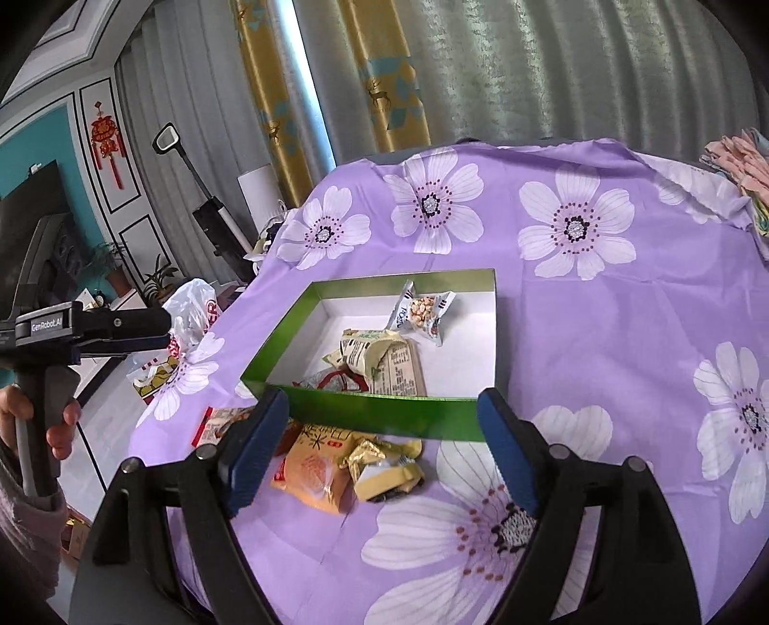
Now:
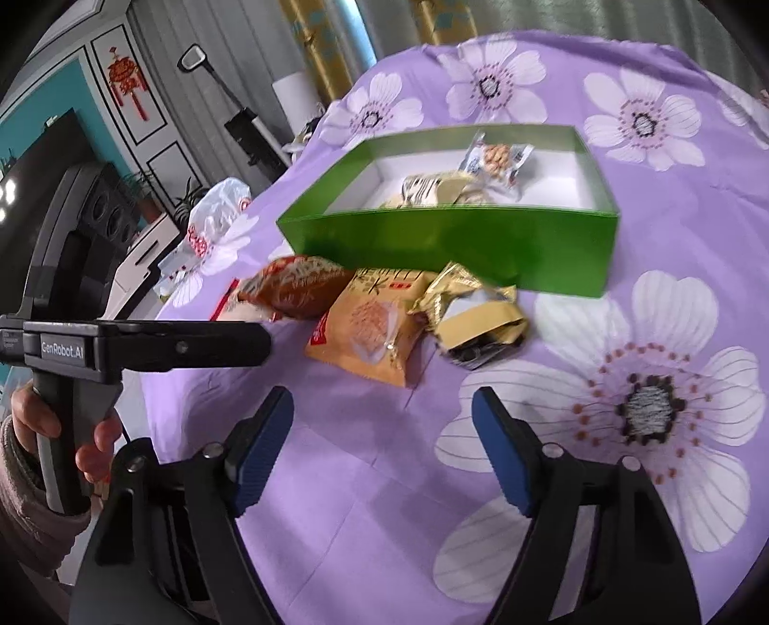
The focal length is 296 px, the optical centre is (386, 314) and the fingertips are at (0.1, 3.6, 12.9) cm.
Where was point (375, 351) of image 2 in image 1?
[318, 492]
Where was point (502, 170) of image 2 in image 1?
[425, 322]
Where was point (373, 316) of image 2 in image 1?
[315, 467]
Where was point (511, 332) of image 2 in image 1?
[408, 484]
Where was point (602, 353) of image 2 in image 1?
[487, 489]
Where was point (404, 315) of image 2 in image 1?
[336, 468]
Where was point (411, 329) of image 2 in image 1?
[343, 476]
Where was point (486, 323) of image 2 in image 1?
[387, 484]
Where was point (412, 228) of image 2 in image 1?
[341, 403]
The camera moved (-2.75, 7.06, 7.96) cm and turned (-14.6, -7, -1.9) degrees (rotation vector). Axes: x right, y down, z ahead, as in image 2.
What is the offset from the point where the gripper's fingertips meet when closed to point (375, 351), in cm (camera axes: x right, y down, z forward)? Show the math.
In image 1: (318, 492)
Lens distortion: too large to triangulate
Estimated depth ≈ 17.7 cm
Right of the camera = (x − centre x) × depth ÷ focal length = (375 − 386) × 17.7 ÷ 296 = -0.7 cm
Down from the camera = (y − centre y) × depth ÷ focal length = (351 − 314) × 17.7 ÷ 296 = 2.2 cm
Offset = (right, down, depth) − fingertips = (-0.7, 2.2, 17.7) − (0.1, 3.6, 12.9) = (-0.8, -1.4, 4.8) cm
Would closing now pinch that exact spot? no
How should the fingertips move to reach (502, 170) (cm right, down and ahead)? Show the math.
In image 1: (425, 322)
Lens distortion: too large to triangulate
Estimated depth ≈ 26.4 cm
Right of the camera ≈ 12.0 cm
Down from the camera ≈ -14.9 cm
Offset = (right, down, depth) − fingertips = (12.0, -14.9, 26.4) − (0.1, 3.6, 12.9) = (11.9, -18.5, 13.5) cm
Would closing now pinch that exact spot? no
